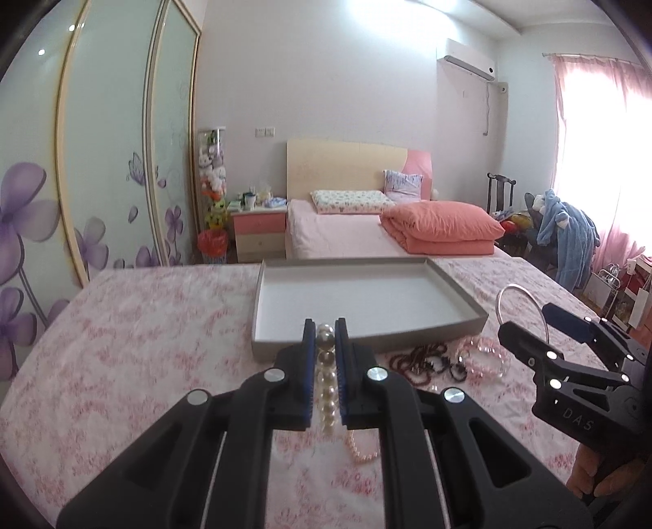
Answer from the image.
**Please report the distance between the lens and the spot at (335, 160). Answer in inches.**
Approx. 84.7 inches

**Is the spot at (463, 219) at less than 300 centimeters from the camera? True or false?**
True

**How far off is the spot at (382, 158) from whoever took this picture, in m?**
Approx. 2.218 meters

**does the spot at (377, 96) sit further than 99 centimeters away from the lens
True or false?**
True

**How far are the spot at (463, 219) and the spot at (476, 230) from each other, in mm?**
Approx. 103 millimeters

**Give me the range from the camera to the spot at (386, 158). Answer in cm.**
Approx. 222.5 centimeters

